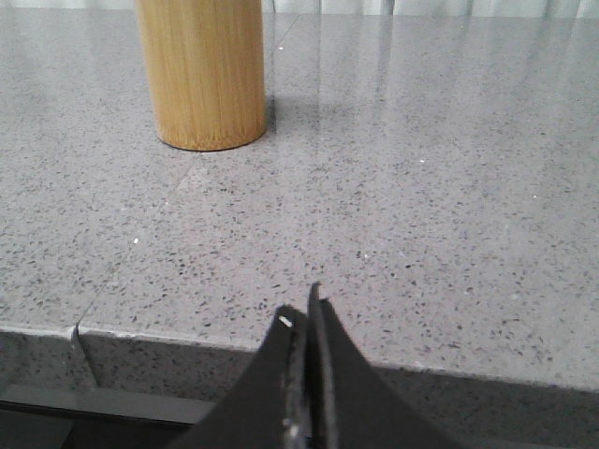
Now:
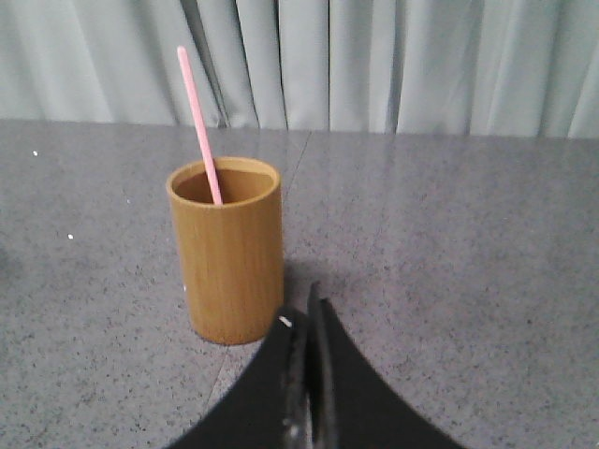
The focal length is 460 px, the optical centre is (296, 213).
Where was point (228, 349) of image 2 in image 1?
[201, 154]
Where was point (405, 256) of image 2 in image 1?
[403, 92]
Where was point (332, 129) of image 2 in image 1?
[324, 12]
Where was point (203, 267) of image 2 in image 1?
[166, 31]
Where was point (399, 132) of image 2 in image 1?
[396, 14]
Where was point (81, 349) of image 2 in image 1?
[29, 154]
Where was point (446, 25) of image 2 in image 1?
out of view
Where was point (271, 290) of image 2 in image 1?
[250, 81]
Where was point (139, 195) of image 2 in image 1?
[108, 53]
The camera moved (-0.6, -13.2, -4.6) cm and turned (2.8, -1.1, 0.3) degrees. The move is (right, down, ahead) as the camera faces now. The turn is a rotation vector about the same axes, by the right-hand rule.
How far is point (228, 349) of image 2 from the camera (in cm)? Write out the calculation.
In image 1: (201, 154)
Lens distortion: small
Corrected for the turn = (201, 154) rotated by (-2.8, 1.1, -0.3) degrees = (210, 177)
Parallax in y = 177 - 349 = -172 px
Pixels from centre = 177 - 213 = -36 px
Depth = (focal length · move down - pixels from centre · move ahead) / parallax = (460 · (-13.2) - (-36) · (-4.6)) / (-172) = (-6072 - 165.6) / (-172) = -6237.6 / (-172) = 36.3 cm
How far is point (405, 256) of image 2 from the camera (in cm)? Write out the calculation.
In image 1: (403, 92)
Lens distortion: small
Corrected for the turn = (403, 92) rotated by (-2.8, 1.1, -0.3) degrees = (410, 115)
Parallax in y = 115 - 256 = -141 px
Pixels from centre = 115 - 213 = -98 px
Depth = (focal length · move down - pixels from centre · move ahead) / parallax = (460 · (-13.2) - (-98) · (-4.6)) / (-141) = (-6072 - 450.8) / (-141) = -6522.8 / (-141) = 46.3 cm
